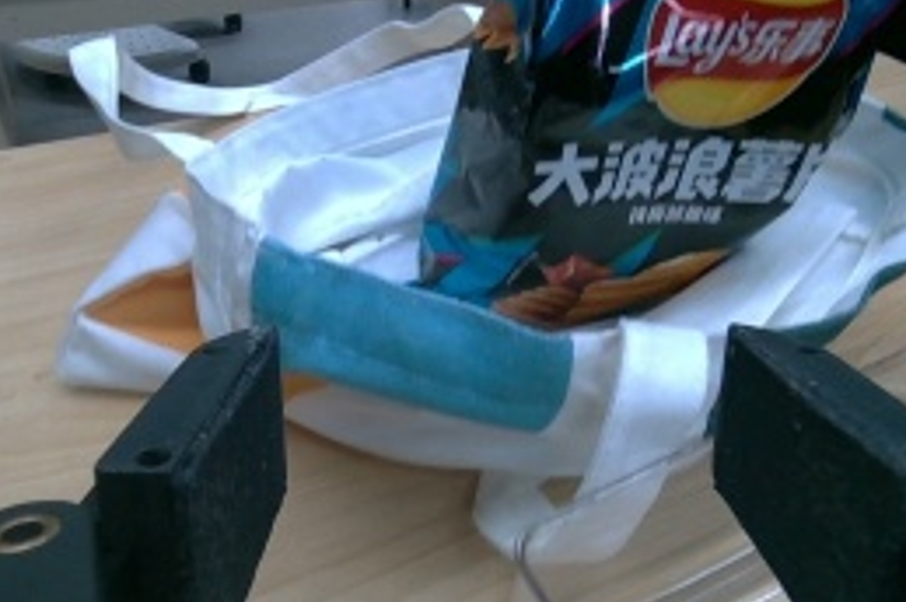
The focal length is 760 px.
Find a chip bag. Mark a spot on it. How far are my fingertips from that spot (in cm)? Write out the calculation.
Where the fingertips would meet: pixel (488, 386), depth: about 11.4 cm
Chip bag: pixel (673, 54), depth: about 21.6 cm
Forward = object depth - fingertip depth = 21.6 - 11.4 = 10.2 cm
Right of the fingertips: about 6.2 cm
Down from the fingertips: about -8.8 cm
Total distance = sqrt(forward^2 + right^2 + down^2) = sqrt(10.2^2 + 6.2^2 + (-8.8)^2) = 14.8 cm
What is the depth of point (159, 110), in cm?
44.4
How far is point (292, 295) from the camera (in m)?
0.209
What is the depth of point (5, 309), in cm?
34.7
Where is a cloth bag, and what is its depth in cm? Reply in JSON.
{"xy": [442, 386], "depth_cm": 20.7}
